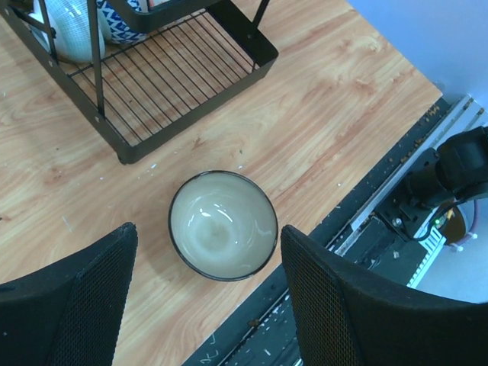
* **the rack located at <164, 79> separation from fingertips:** 40.6 centimetres
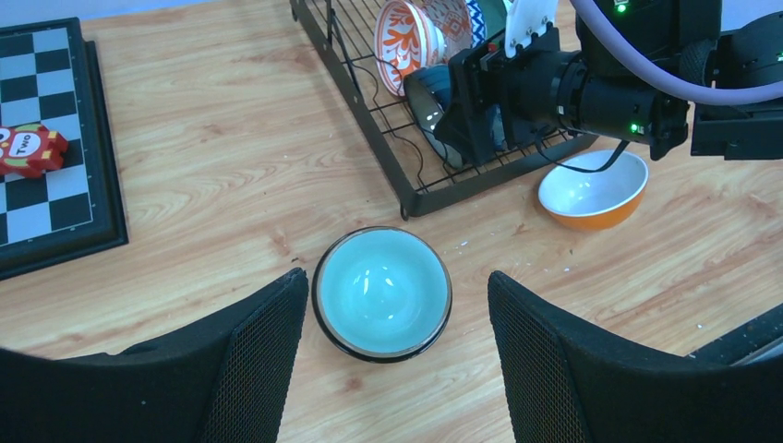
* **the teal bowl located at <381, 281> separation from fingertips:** 25.4 centimetres
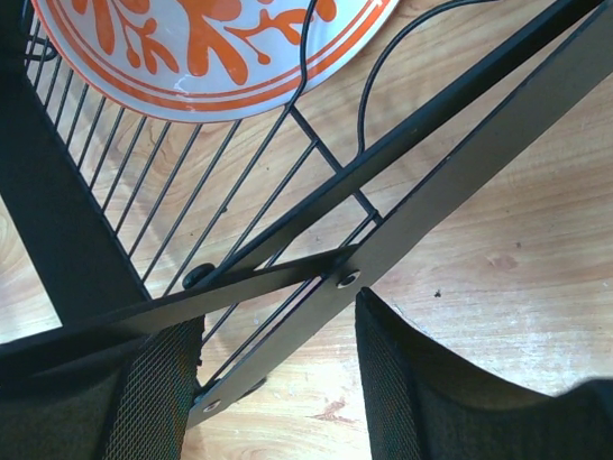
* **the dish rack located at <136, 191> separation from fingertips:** 18.8 centimetres
